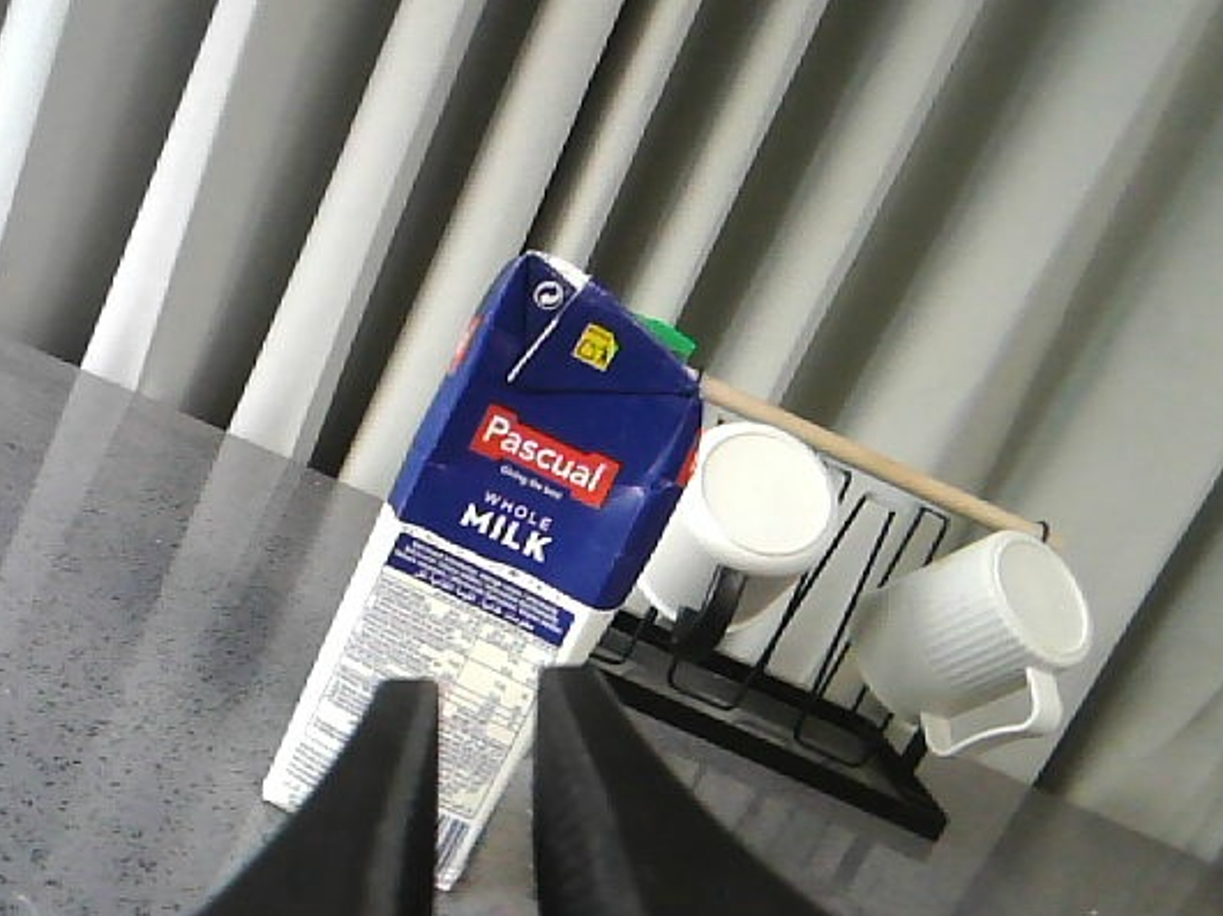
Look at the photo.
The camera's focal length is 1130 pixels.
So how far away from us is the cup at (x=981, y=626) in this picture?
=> I'd estimate 592 mm.
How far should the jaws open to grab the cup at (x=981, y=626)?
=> Probably around 120 mm.
